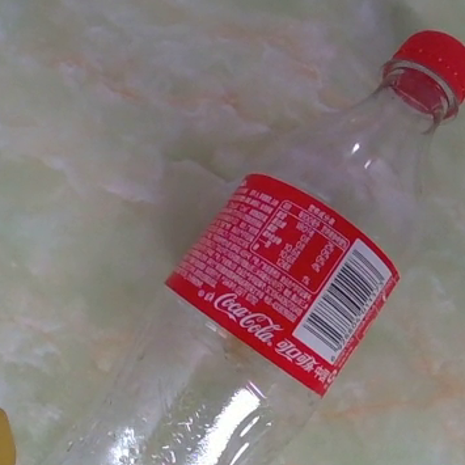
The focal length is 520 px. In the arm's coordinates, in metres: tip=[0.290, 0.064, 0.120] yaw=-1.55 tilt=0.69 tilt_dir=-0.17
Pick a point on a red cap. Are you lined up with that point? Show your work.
Red cap: pixel (434, 50)
Where the gripper would land if lowered straight down: (240, 378)
Offset right in the picture ≈ 0.067 m
Offset up in the picture ≈ 0.110 m
Picture right, in the arm's axes = (cos(yaw), sin(yaw)) = (cos(-1.55), sin(-1.55)) = (0.021, -1.000)
Picture up, in the arm's axes = (-sin(yaw), cos(yaw)) = (1.000, 0.021)
Move = offset right × picture right + offset up × picture up = 0.067 × (0.021, -1.000) + 0.110 × (1.000, 0.021) = (0.111, -0.065) m
Target = tip + move = (0.290, 0.064) + (0.111, -0.065) = (0.401, -0.001) m
Distance to move = √(0.111² + (-0.065)²) = 0.129 m
Lined up (within 0.02 m)? 0.129 ≥ 0.02, so no
